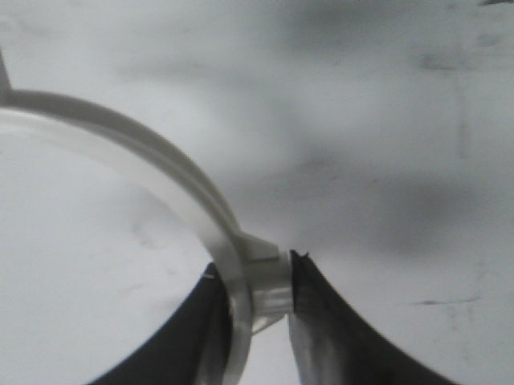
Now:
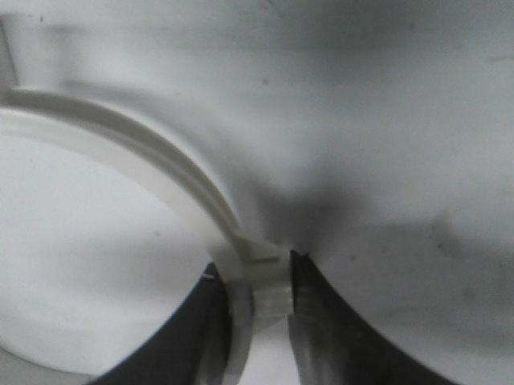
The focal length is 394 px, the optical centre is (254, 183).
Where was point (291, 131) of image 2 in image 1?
[26, 188]
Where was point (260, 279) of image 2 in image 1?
moved
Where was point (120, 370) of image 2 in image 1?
on the gripper
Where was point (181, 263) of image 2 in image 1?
out of view
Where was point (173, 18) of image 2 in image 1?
out of view
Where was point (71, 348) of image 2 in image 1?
out of view
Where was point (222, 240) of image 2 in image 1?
moved
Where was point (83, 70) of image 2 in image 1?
out of view
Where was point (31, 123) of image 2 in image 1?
moved
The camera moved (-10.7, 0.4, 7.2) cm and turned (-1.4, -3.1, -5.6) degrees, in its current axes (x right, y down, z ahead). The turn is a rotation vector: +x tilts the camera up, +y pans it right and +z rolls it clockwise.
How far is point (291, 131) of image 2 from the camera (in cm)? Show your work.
Same point in image 1: (26, 188)
Lens distortion: small
Corrected for the turn = (26, 188) rotated by (1.4, 3.1, 5.6) degrees = (54, 158)
Shift in x = 54 - 291 = -237 px
Pixels from centre = 54 - 254 = -200 px
Depth = (focal length * move right - pixels from centre * move ahead) / shift = (394 * (-10.7) - (-200) * 7.2) / (-237) = (-4215.8 - (-1440)) / (-237) = -2775.8 / (-237) = 11.7 cm
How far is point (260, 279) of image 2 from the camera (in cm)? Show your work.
Same point in image 1: it moved, so can't triangulate
Estimated depth ≈ 10.4 cm
